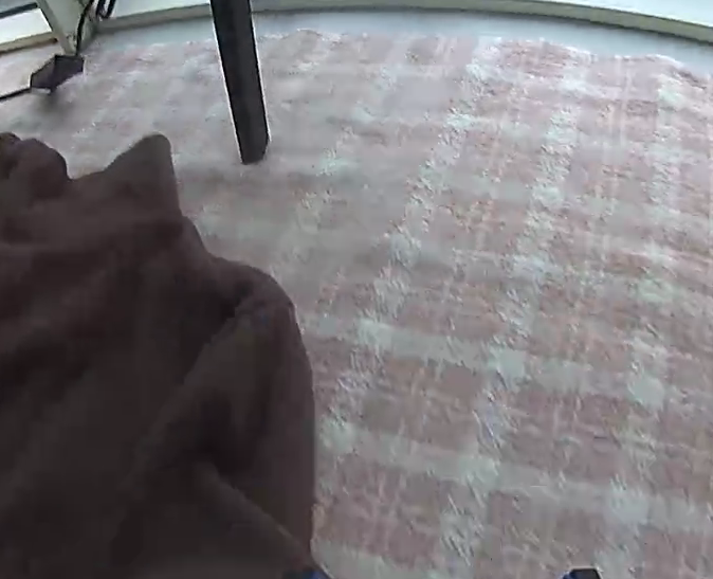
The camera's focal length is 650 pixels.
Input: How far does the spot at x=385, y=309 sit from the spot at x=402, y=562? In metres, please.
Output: 0.094
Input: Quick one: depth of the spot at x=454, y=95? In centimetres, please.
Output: 31.7
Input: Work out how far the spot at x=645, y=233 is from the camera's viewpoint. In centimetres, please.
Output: 24.1
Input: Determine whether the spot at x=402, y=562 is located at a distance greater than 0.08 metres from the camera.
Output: Yes
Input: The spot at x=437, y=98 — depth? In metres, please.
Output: 0.318
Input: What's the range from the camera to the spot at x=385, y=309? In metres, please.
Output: 0.241
